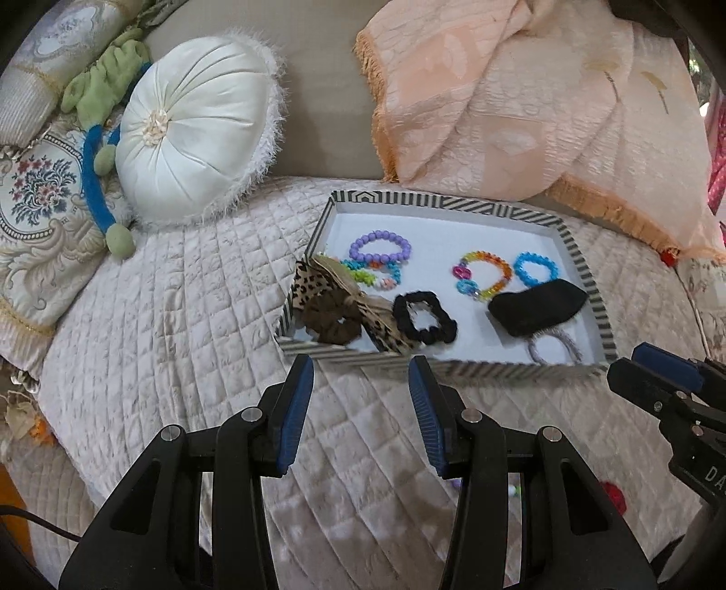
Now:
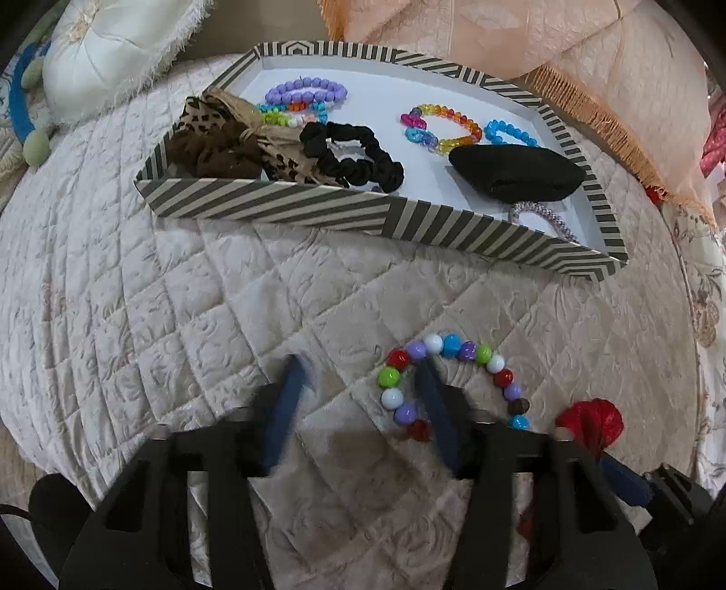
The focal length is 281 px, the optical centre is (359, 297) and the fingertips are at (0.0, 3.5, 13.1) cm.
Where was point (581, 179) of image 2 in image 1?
[587, 298]
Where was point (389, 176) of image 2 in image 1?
[449, 335]
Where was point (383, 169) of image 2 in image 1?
[445, 332]
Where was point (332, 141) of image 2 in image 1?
[409, 305]
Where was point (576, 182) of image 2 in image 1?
[582, 304]
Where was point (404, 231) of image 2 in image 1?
[458, 372]
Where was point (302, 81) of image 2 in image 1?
[375, 234]
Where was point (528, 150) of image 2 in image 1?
[544, 290]
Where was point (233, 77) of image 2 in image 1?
[320, 231]
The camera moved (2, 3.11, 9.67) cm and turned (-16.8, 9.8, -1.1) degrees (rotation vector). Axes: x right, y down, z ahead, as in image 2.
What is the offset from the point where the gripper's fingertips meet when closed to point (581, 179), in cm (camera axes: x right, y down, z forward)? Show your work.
Match in image 1: (587, 298)
Lens distortion: too large to triangulate
Depth by eye ≈ 15.6 cm
Right of the camera ≈ 17.8 cm
Down from the camera ≈ -9.4 cm
From the fingertips = (right, down, depth) − fingertips = (17.8, -9.4, 15.6) − (0.0, 3.5, 13.1) = (17.8, -12.9, 2.5) cm
Between the fingers? no
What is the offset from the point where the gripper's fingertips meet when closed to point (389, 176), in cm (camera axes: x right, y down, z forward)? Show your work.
Match in image 1: (449, 335)
Lens distortion: too large to triangulate
Depth by eye ≈ 14.8 cm
Right of the camera ≈ 1.7 cm
Down from the camera ≈ -6.9 cm
From the fingertips = (right, down, depth) − fingertips = (1.7, -6.9, 14.8) − (0.0, 3.5, 13.1) = (1.7, -10.4, 1.7) cm
Between the fingers? no
